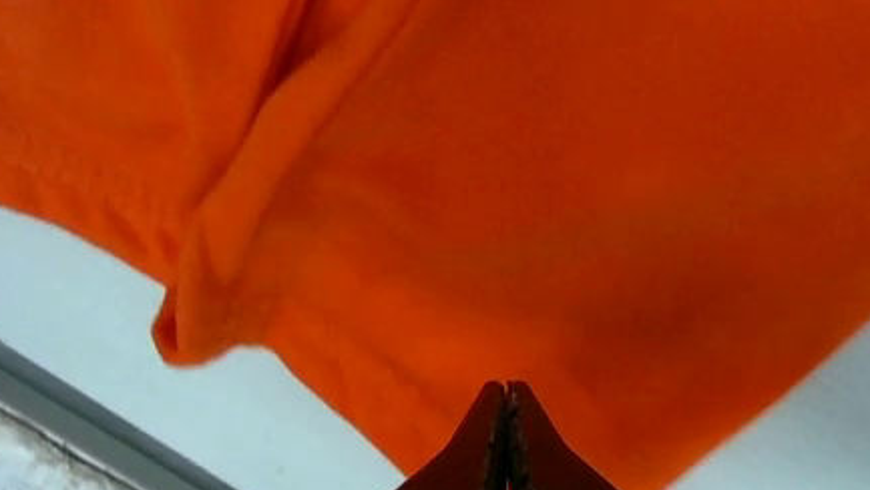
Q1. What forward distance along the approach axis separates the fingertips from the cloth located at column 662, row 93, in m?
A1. 0.032

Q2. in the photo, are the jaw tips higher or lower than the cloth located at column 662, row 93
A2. lower

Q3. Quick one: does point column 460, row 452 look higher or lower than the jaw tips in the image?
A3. lower

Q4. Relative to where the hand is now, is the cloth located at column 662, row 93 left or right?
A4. right

